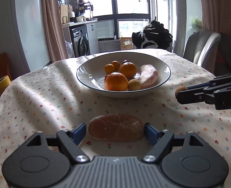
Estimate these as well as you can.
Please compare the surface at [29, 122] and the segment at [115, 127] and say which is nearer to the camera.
segment at [115, 127]

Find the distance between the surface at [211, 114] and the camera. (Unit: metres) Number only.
0.163

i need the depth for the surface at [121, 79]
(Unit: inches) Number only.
7.8

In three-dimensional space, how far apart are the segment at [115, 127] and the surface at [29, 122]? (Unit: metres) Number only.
0.177

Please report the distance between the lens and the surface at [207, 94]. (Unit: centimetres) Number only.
10.5

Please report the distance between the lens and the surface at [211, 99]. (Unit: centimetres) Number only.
9.3

